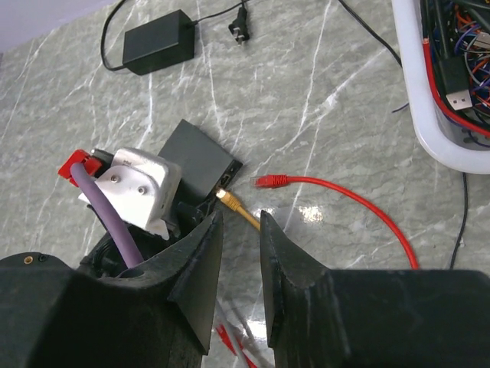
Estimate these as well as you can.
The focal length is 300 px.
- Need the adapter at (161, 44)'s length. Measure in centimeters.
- It measures roughly 11.5 centimetres.
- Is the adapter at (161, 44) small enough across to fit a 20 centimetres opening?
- Yes.
